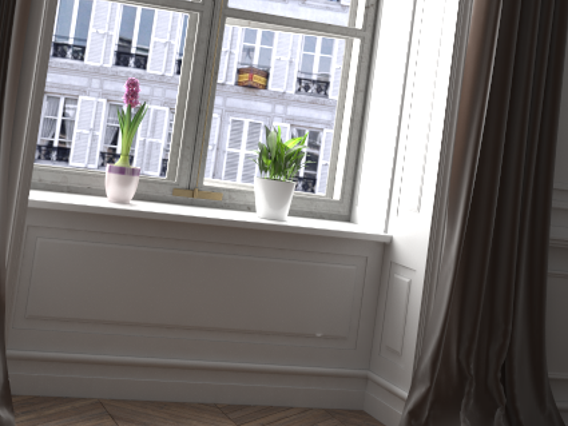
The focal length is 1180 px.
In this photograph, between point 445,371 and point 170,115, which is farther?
point 170,115

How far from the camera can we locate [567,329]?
4683mm

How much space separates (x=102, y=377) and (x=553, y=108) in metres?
1.93

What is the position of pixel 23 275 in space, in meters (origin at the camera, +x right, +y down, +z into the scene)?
(-0.93, 0.22, 4.27)

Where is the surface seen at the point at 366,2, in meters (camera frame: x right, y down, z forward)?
(0.35, -0.89, 4.94)

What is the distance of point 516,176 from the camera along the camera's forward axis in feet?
14.2

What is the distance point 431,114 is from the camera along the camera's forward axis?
14.7 ft

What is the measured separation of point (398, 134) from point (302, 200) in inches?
20.1

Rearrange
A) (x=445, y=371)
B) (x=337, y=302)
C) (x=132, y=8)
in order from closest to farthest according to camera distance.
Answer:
(x=445, y=371) → (x=337, y=302) → (x=132, y=8)

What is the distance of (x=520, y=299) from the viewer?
14.6ft

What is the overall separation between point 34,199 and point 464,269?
61.5 inches

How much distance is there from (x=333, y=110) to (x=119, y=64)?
1452 millimetres

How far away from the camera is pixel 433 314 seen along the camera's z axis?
4.35m

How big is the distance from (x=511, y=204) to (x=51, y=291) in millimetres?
1686

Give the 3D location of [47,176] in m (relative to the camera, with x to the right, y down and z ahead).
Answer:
(-0.91, -0.14, 4.56)

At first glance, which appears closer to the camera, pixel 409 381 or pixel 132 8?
pixel 409 381

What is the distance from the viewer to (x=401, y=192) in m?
4.67

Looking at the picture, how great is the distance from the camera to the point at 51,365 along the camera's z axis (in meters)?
4.33

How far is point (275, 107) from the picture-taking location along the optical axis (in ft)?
25.6

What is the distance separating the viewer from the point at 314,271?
467 cm

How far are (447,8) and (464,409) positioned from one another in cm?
146

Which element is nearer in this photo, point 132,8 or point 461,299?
point 461,299

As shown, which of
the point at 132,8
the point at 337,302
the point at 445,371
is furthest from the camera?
the point at 132,8
